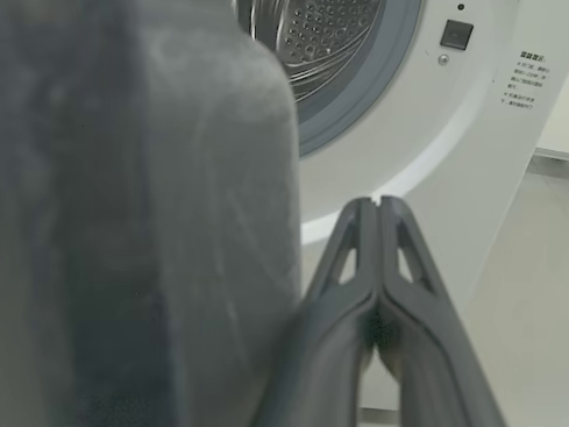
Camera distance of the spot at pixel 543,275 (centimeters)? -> 94.7 cm
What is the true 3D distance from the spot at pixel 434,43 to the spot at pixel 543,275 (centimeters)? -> 67.1 cm
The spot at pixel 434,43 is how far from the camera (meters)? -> 0.410 m
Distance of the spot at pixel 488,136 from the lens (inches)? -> 17.3 in
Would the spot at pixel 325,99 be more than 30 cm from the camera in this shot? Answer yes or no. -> Yes
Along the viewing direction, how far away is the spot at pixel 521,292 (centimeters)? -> 89.9 cm
